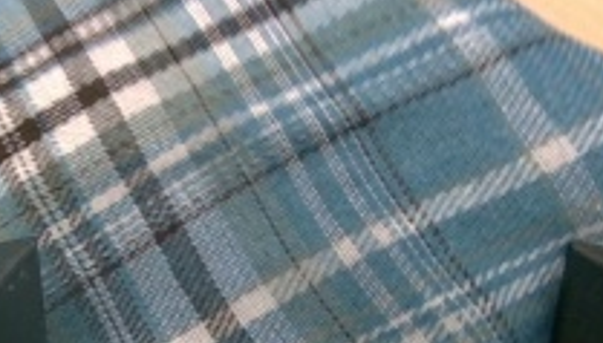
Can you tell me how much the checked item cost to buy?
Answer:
No, the photo doesn't show what it cost.
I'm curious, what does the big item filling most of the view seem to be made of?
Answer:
It seems to be made of woven fabric.
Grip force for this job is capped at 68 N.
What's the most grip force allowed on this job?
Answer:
The grip force is capped at 68 N.
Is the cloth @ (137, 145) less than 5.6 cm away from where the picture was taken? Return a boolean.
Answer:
false
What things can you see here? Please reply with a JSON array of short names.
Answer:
["plaid fabric", "light tan surface", "two dark gripper fingertips"]
